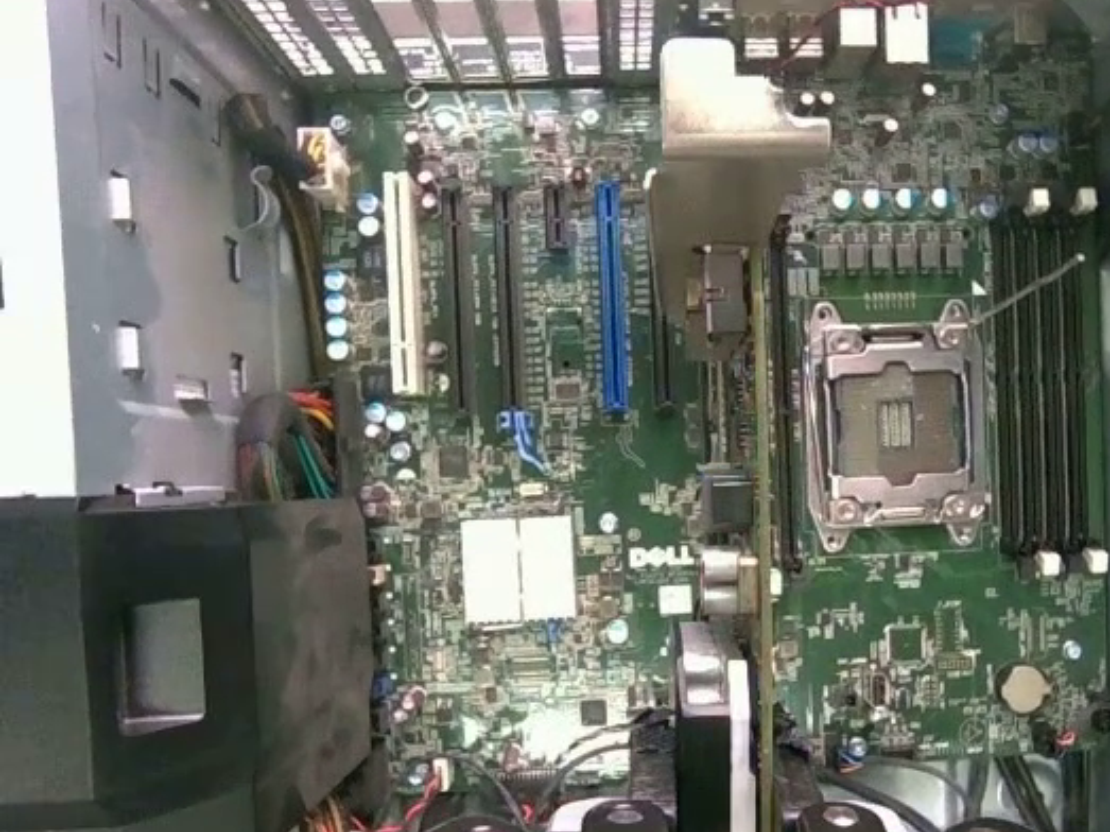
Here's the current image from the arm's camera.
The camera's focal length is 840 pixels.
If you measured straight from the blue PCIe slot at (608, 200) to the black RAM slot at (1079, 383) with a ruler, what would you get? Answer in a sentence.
The blue PCIe slot at (608, 200) and the black RAM slot at (1079, 383) sit about 21 cm from each other.

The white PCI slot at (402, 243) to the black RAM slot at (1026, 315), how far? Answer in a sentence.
A string stretched from the white PCI slot at (402, 243) to the black RAM slot at (1026, 315) would measure 26 cm.

